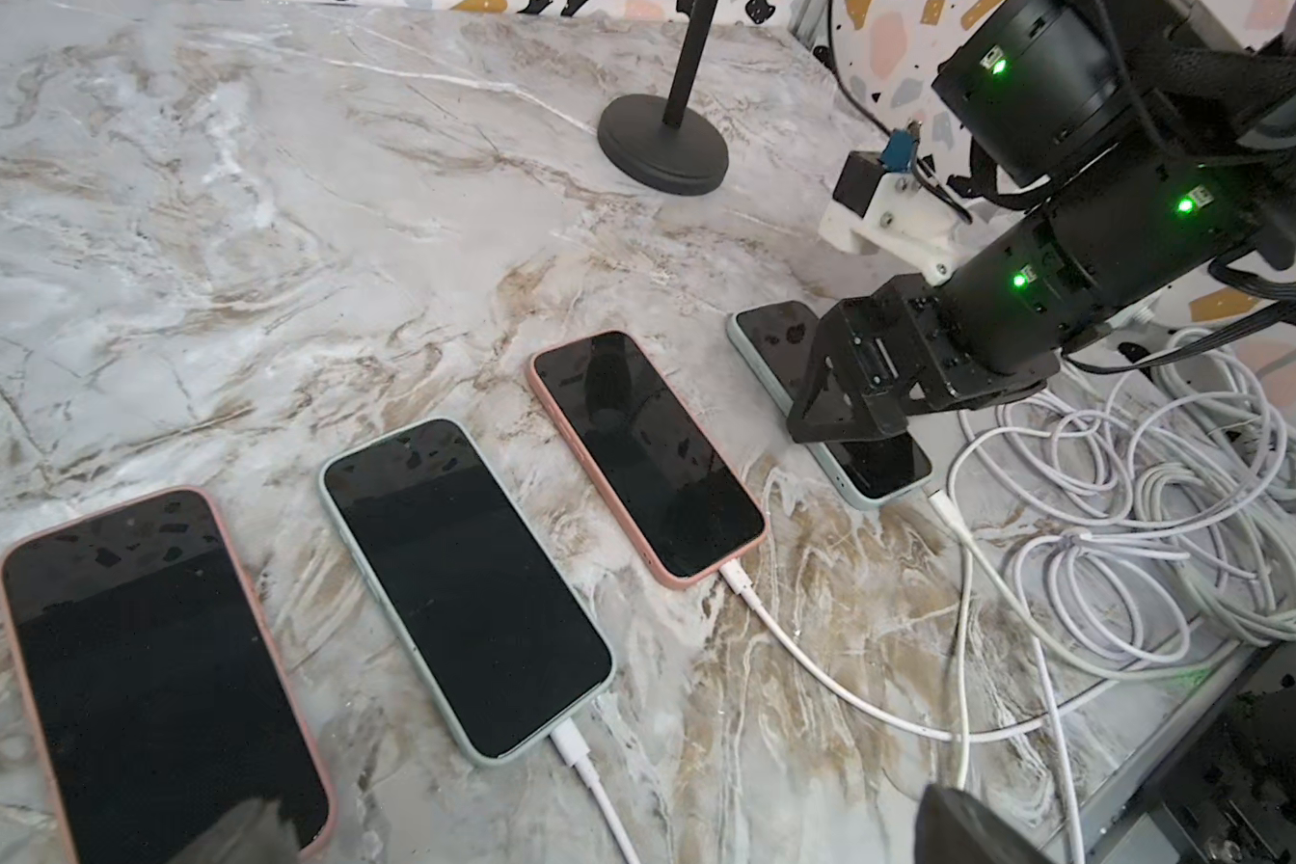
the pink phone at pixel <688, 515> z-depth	33.0 centimeters
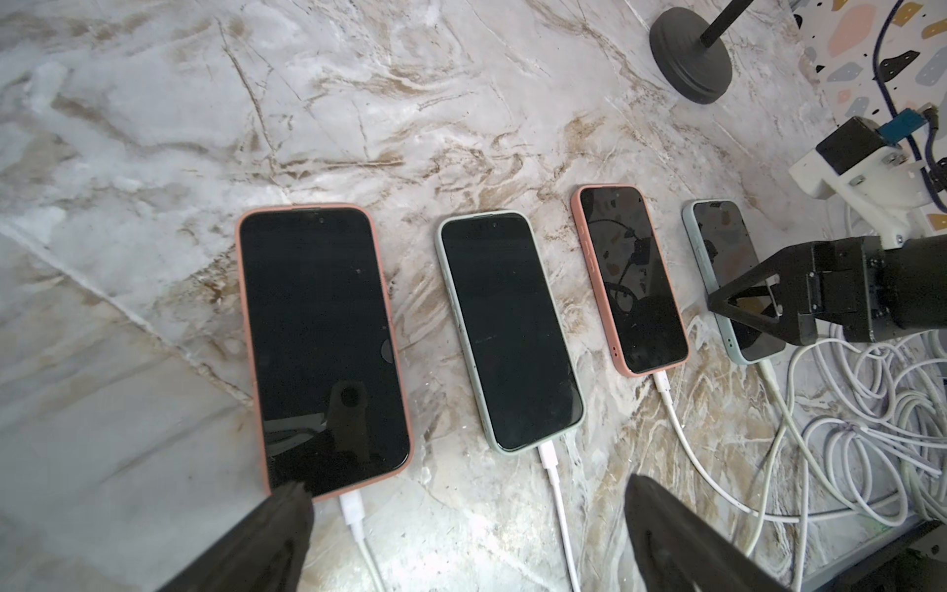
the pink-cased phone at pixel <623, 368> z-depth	25.0 centimeters
